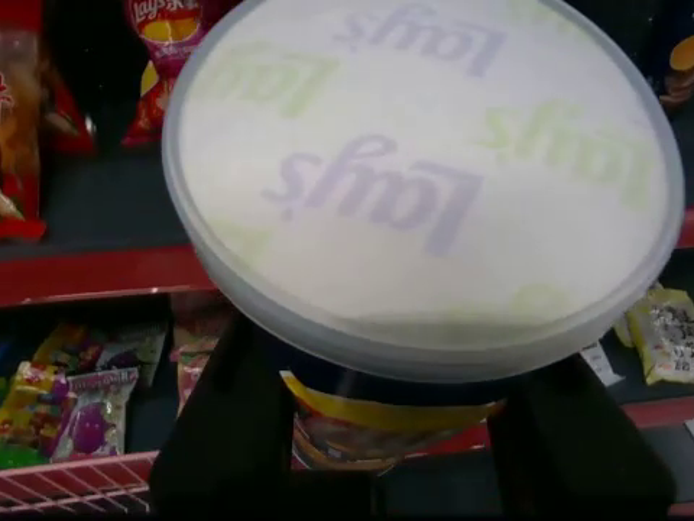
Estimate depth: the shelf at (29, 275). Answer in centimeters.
Approx. 39.2 cm.

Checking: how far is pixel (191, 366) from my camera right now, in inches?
Approx. 29.0 in.

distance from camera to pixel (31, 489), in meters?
Approx. 0.494 m.

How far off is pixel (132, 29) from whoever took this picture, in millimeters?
Approx. 491 mm.

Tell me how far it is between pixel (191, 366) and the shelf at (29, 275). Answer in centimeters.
Approx. 38.0 cm.

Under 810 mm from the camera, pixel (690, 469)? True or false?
False.

